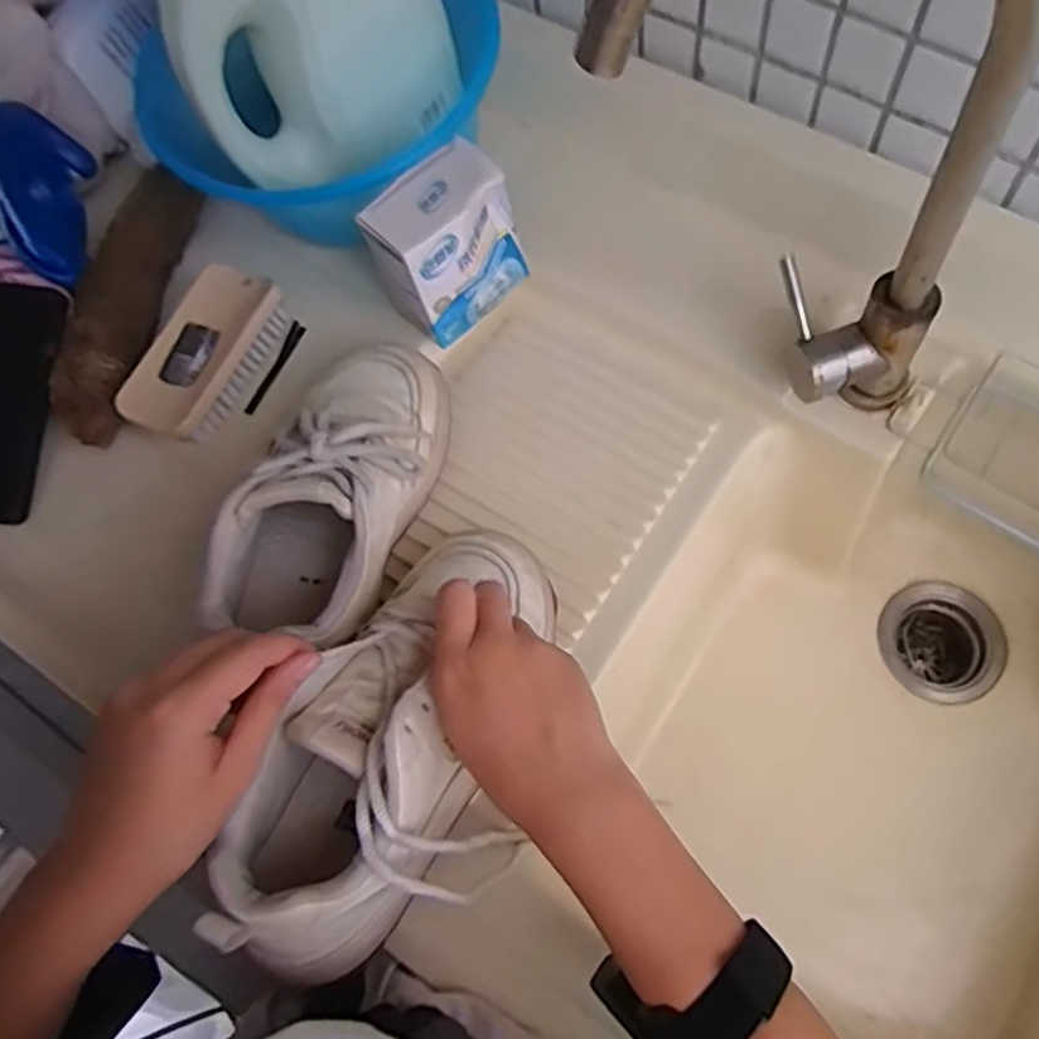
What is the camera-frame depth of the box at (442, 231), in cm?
52.4
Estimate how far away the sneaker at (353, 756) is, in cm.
39.4
